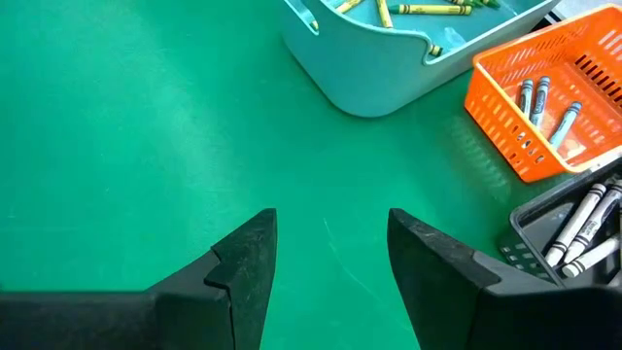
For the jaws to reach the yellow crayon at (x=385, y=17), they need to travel 6.9 cm to the right, 9.1 cm up and 27.2 cm forward.
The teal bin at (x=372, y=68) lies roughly 14.3 cm from the fingertips.
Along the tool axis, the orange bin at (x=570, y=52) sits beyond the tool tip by 22.9 cm.
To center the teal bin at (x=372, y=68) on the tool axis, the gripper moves 3.2 cm to the right and 4.6 cm up.
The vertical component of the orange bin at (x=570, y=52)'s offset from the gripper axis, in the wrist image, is 5.8 cm up.
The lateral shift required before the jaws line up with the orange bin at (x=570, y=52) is 24.2 cm to the right.
